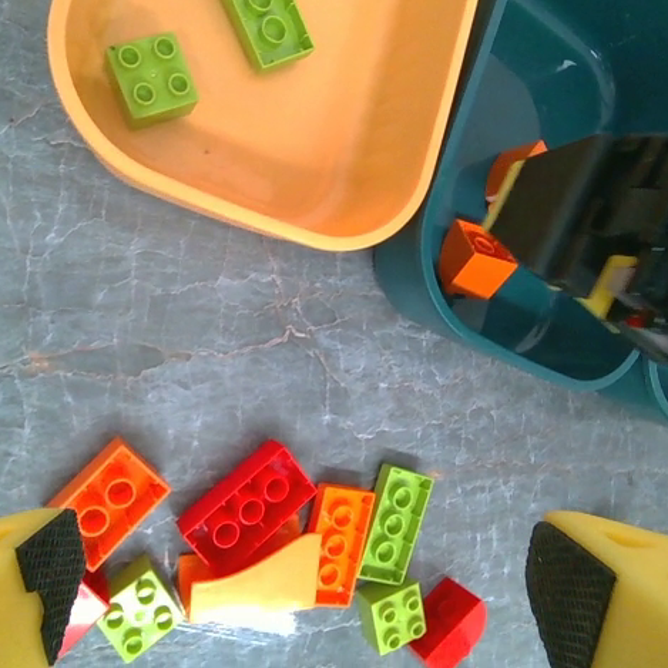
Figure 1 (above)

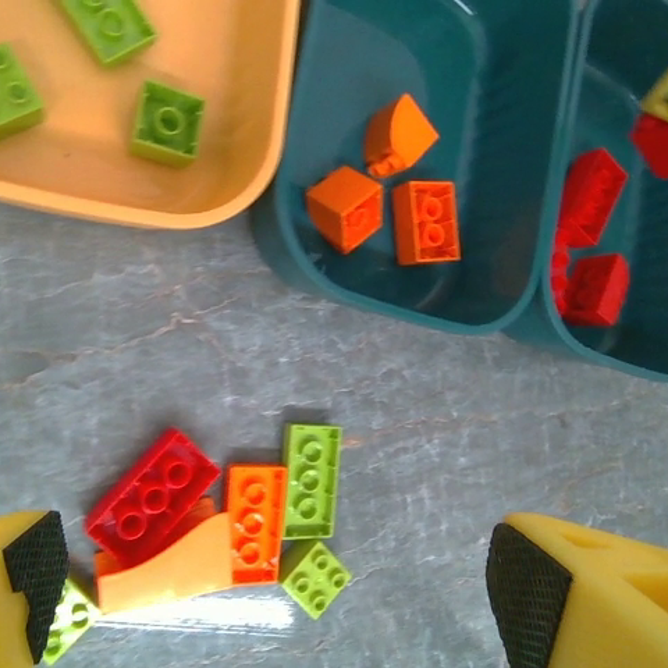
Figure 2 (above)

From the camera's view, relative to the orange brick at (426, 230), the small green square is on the left.
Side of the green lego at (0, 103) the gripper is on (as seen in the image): right
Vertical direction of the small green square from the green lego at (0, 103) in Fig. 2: down
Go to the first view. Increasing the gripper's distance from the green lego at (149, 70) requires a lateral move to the right.
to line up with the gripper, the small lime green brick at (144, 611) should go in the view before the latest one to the right.
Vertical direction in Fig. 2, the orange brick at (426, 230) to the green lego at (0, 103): up.
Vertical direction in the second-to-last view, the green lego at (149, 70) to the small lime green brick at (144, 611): down.
